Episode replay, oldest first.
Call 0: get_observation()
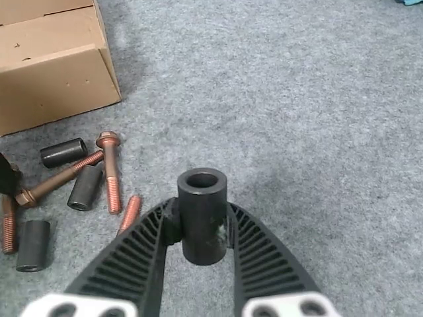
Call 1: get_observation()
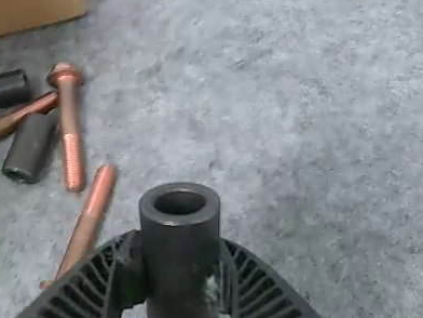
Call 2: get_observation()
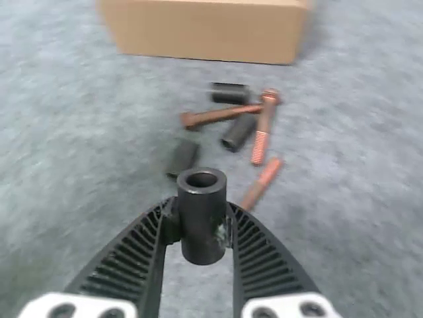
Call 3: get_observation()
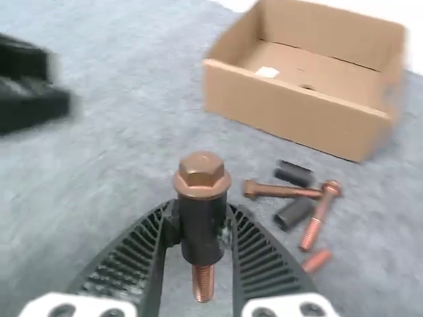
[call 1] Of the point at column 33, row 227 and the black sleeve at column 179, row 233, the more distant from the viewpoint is the point at column 33, row 227.
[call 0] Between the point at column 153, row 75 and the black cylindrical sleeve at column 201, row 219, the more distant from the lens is the point at column 153, row 75.
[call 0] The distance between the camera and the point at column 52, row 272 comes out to 221 mm.
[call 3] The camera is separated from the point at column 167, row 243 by 114 mm.
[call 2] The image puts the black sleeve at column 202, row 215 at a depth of 111 mm.
